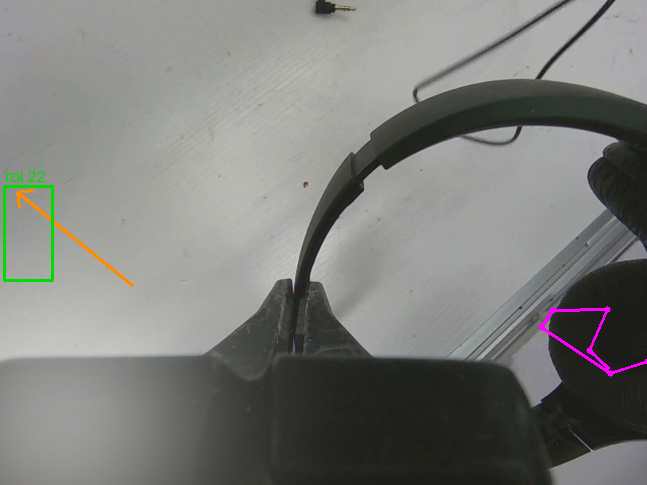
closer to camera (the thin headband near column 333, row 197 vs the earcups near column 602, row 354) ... the thin headband
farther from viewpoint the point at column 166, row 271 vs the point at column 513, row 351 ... the point at column 513, row 351
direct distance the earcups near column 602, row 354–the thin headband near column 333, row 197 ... 13.3 cm
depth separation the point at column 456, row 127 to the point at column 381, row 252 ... 21.7 cm
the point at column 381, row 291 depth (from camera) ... 31.5 cm
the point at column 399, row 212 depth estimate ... 31.3 cm
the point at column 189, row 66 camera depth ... 26.2 cm
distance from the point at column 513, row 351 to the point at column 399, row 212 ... 17.0 cm
